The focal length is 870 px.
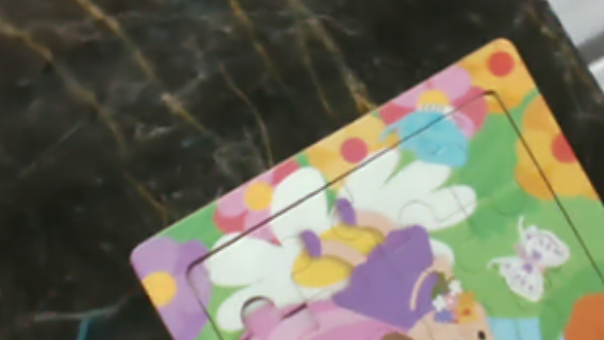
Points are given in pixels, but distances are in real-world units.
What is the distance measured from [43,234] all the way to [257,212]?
0.071 m

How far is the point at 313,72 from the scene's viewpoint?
0.976 ft

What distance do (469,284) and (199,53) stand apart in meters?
0.120

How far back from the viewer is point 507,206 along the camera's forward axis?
0.976 feet

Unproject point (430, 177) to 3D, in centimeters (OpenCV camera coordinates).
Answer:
(4.3, 0.3, 29.6)

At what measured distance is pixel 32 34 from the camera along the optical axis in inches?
11.46

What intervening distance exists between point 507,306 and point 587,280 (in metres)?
0.029

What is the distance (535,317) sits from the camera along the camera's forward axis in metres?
0.298

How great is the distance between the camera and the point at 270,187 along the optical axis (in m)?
0.292

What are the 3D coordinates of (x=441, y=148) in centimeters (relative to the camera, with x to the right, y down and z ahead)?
(4.7, -0.7, 29.6)

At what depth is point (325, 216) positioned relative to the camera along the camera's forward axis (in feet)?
0.962

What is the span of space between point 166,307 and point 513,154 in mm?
128

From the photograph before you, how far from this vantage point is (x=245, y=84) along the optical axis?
296mm

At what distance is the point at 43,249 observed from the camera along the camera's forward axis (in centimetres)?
29.0

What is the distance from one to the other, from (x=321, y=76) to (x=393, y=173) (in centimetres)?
4.1

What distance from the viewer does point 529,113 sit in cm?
29.9

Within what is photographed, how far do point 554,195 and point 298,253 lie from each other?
90mm

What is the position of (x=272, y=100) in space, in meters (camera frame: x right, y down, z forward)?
(-0.010, -0.024, 0.296)
